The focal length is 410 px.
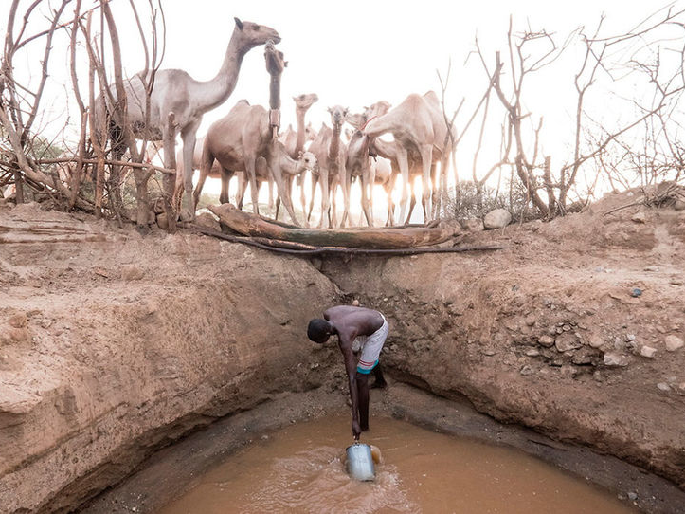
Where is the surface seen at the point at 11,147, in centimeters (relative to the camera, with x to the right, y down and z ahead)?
(-338, -112, 413)

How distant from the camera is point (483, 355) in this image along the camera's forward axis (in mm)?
3874

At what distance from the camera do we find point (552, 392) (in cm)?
341

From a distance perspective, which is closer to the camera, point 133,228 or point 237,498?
point 237,498

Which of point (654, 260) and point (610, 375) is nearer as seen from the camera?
point (610, 375)

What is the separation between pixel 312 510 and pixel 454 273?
278 cm

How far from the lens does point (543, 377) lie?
350 centimetres

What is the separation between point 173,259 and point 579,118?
487 cm

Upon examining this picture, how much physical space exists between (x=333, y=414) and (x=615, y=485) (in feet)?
8.08

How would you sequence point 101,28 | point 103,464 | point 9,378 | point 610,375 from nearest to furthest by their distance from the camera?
point 9,378 < point 103,464 < point 610,375 < point 101,28

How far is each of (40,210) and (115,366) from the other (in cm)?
211

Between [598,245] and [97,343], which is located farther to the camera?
[598,245]

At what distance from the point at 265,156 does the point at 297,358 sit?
3.57 m

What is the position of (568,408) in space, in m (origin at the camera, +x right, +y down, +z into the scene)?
(1.80, 1.20, 3.29)

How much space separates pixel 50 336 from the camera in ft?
8.65

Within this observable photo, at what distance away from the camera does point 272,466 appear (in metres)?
3.36

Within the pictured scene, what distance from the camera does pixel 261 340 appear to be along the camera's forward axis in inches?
163

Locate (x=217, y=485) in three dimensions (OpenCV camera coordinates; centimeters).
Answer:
(-96, 174, 311)

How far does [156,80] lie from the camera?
17.0ft

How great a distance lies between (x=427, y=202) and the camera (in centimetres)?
677

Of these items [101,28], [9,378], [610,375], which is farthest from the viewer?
[101,28]

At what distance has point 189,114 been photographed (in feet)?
17.1

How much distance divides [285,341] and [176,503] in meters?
1.76
